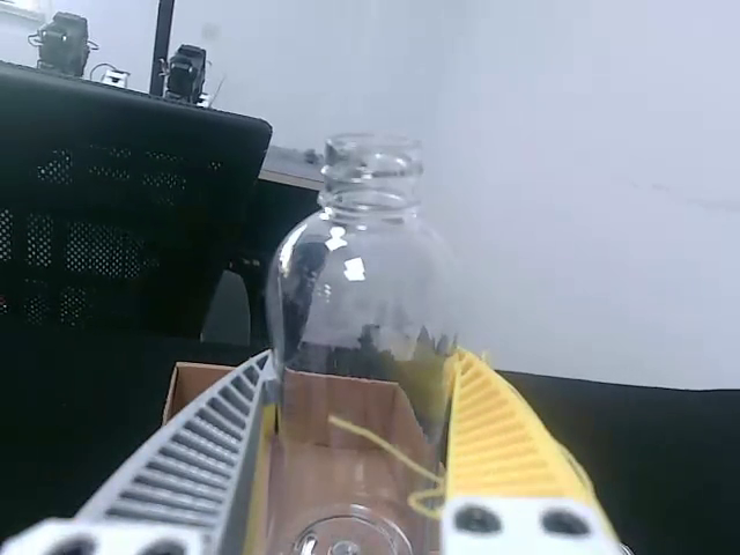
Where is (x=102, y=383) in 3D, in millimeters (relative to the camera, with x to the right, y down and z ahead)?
(-194, 86, 404)

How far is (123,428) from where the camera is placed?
363 mm

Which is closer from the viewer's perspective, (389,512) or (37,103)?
(389,512)

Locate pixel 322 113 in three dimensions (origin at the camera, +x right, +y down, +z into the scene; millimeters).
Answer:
(-88, -400, 1341)

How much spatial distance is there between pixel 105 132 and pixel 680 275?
63.7cm

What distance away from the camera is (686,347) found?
62.9 centimetres

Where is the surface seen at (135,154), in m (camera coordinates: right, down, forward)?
(-0.152, -0.080, 0.363)

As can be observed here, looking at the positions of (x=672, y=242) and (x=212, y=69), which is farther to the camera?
(x=212, y=69)

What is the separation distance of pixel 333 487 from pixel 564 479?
0.047 metres

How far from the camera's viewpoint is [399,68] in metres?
1.276

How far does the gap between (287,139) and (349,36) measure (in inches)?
11.63

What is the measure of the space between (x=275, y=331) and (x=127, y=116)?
0.291 metres

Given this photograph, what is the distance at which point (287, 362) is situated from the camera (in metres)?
0.105

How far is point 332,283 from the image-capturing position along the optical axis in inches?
3.89

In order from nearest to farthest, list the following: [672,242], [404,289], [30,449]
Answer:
[404,289], [30,449], [672,242]

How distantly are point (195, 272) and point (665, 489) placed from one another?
1.440 feet

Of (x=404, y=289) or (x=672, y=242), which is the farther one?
(x=672, y=242)

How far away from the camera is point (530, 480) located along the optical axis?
0.085 m

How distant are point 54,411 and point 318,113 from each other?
3.626 feet

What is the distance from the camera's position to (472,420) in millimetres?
102

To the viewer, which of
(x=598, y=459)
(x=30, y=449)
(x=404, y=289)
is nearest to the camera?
(x=404, y=289)

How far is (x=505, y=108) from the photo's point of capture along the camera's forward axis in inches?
38.32

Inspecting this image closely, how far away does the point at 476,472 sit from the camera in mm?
90
